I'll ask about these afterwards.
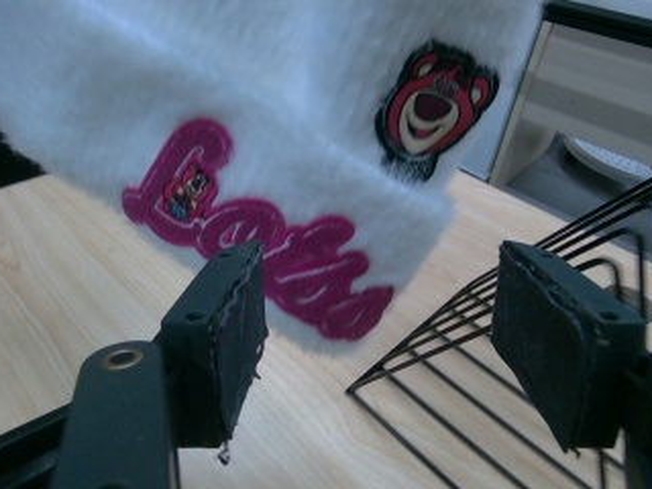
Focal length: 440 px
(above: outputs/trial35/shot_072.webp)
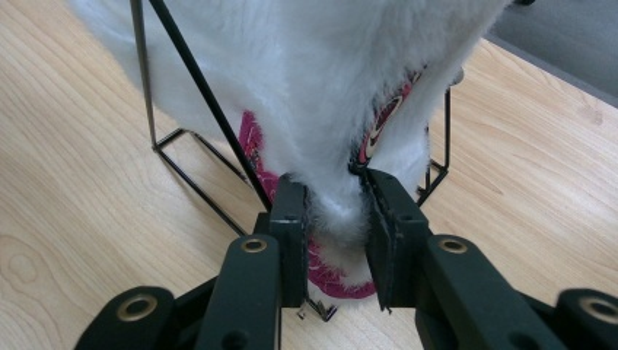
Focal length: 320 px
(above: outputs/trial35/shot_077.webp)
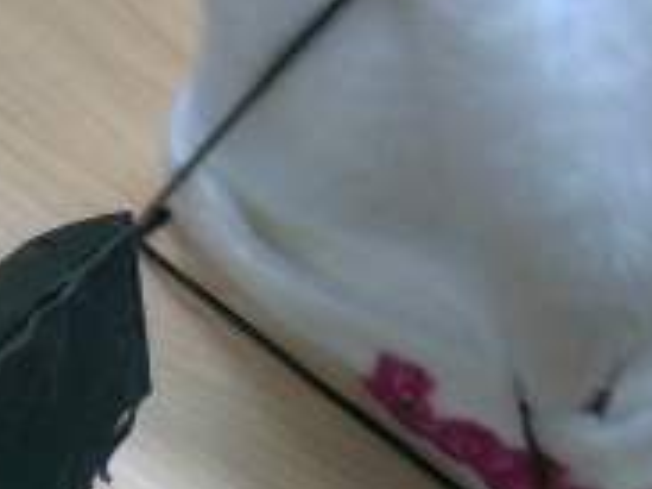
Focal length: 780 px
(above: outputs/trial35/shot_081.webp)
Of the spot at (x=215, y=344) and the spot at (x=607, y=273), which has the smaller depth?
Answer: The spot at (x=607, y=273)
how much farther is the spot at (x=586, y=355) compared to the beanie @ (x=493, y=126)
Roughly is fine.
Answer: 2 centimeters
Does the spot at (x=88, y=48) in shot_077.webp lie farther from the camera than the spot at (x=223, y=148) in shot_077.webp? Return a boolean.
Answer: True
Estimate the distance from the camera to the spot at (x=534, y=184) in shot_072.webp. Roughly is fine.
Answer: 169 centimeters
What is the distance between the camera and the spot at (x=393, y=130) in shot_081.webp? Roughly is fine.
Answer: 18 centimeters
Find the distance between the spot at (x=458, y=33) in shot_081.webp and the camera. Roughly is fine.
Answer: 13 centimeters
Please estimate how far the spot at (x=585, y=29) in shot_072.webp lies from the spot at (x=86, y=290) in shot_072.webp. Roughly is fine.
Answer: 103 centimeters
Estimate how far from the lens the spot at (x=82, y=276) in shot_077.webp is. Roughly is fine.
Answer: 21 centimeters
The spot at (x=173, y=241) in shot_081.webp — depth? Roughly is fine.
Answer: 31 centimeters
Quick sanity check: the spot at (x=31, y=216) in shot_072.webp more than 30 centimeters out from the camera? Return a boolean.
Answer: True
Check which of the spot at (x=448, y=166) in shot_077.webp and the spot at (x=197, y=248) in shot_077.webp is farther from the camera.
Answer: The spot at (x=448, y=166) in shot_077.webp
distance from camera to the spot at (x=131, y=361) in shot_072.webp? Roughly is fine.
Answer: 6 centimeters
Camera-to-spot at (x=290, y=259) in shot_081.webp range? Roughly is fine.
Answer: 24 centimeters
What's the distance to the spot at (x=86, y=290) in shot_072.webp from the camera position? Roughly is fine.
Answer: 38 centimeters
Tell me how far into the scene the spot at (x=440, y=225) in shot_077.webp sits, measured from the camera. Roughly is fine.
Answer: 25 centimeters
